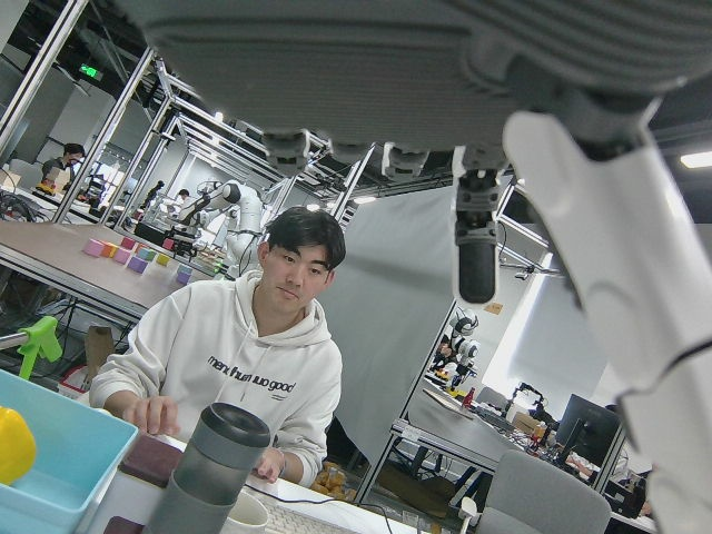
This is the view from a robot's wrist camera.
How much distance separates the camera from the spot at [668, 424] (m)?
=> Roughly 0.117 m from the viewpoint.
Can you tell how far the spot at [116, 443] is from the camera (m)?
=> Depth: 0.696 m.
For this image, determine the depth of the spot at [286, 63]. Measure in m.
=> It's about 0.122 m away.
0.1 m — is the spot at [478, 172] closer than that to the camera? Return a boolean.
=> False
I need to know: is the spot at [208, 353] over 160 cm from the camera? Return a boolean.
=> False
